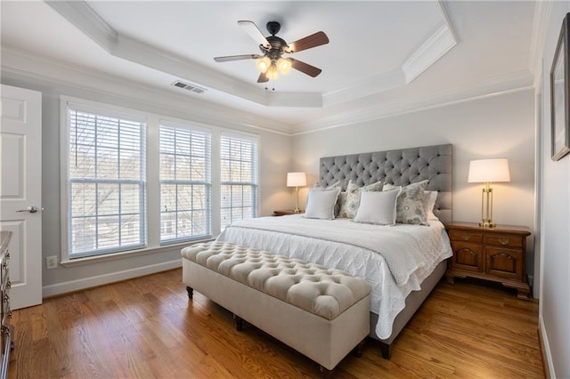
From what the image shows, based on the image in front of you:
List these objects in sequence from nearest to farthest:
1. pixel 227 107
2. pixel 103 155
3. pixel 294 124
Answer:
pixel 103 155 → pixel 227 107 → pixel 294 124

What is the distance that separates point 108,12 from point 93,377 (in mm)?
2783

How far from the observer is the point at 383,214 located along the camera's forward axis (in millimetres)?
2896

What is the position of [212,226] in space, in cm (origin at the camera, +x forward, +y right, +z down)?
(423, -119, 60)

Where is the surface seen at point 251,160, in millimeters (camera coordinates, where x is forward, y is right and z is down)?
(4867, -627, -543)

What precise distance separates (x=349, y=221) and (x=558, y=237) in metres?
2.00

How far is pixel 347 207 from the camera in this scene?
354cm

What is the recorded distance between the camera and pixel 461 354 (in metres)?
1.83

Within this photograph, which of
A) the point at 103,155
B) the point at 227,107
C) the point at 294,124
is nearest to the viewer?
the point at 103,155

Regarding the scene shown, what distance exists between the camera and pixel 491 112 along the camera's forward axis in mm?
3203

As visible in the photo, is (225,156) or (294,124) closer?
(225,156)

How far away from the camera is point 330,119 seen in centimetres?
476

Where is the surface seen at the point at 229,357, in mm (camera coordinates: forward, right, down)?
(1817, -390, 1177)

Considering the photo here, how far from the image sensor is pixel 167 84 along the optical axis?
332 centimetres

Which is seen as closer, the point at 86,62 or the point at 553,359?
the point at 553,359

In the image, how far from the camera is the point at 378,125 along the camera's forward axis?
4164 mm

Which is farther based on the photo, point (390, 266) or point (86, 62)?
point (86, 62)

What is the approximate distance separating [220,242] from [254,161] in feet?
7.27

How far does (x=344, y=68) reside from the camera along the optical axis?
10.7ft

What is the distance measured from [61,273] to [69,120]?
1.70 metres

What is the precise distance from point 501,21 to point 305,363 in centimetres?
311

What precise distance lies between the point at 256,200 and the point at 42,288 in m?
3.08

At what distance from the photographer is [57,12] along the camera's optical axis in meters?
2.00
